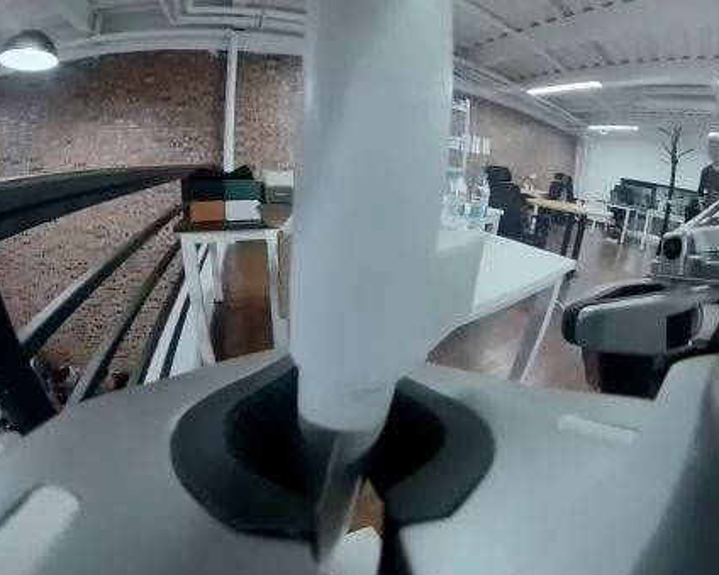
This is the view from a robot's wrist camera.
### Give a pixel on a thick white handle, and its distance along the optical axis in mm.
(368, 136), 48 mm

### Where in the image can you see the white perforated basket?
no white perforated basket in this image

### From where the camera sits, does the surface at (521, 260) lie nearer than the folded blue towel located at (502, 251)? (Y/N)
no folded blue towel visible

